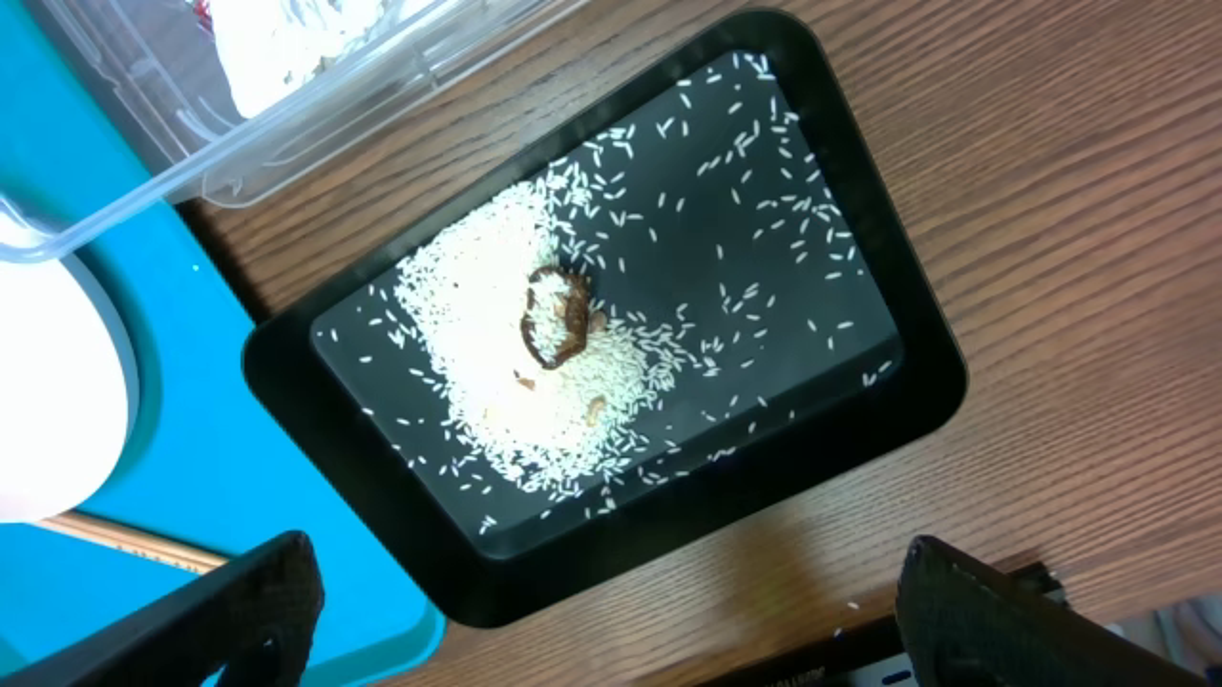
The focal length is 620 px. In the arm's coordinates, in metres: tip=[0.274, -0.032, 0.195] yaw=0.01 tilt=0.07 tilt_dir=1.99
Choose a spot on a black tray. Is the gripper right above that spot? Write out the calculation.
Black tray: at (867, 394)
Where the gripper would land: (620, 261)
Offset right in the image ~ 0.119 m
Offset up in the image ~ -0.062 m
Image right, in the arm's axes = (cos(yaw), sin(yaw)) = (cos(0.01), sin(0.01)) = (1.000, 0.010)
Image up, in the arm's axes = (-sin(yaw), cos(yaw)) = (-0.010, 1.000)
Move = offset right * image right + offset up * image up = 0.119 * (1.000, 0.010) + (-0.062) * (-0.010, 1.000) = (0.120, -0.061) m
Target = tip + move = (0.274, -0.032) + (0.120, -0.061) = (0.394, -0.093) m
Distance to move = sqrt(0.120**2 + (-0.061)**2) = 0.135 m
Lined up (within 0.02 m)? 0.135 >= 0.02, so no
